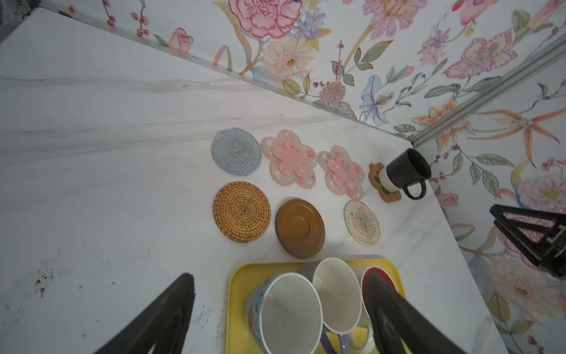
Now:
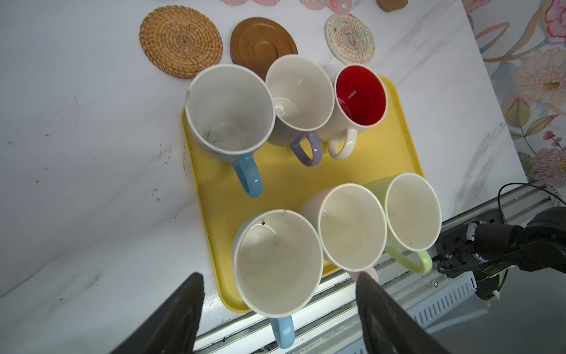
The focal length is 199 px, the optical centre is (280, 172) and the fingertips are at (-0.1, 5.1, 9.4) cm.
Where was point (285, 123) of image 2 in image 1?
[325, 326]
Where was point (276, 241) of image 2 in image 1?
out of view
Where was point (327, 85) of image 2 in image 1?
[357, 288]
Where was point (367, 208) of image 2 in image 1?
out of view
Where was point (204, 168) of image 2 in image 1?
[234, 339]
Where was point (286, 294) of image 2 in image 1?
out of view
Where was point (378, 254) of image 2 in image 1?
out of view
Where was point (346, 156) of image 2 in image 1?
[368, 351]
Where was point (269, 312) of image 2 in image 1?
out of view
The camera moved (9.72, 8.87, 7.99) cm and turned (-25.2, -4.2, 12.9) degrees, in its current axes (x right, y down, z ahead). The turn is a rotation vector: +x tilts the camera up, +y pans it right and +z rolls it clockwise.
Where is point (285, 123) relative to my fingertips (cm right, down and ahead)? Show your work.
Match in image 1: (325, 326)
Lens distortion: small, but non-square pixels can throw off triangulation
Depth by eye ≈ 21.4 cm
Right of the camera ≈ 0.5 cm
Down from the camera ≈ -4.9 cm
Offset = (right, down, depth) - fingertips = (0.5, -4.9, 21.4) - (-0.1, 5.1, 9.4) = (0.6, -10.0, 12.0) cm
If I closed now, would that point be between the fingertips? no
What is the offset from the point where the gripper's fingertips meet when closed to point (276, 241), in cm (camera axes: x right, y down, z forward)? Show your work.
Match in image 1: out of view, so can't triangulate
Depth by eye ≈ 26.8 cm
Right of the camera ≈ -0.5 cm
Down from the camera ≈ 8.7 cm
Offset = (right, down, depth) - fingertips = (-0.5, 8.7, 26.8) - (-0.1, 5.1, 9.4) = (-0.4, 3.6, 17.4) cm
If I closed now, would that point be between the fingertips? no
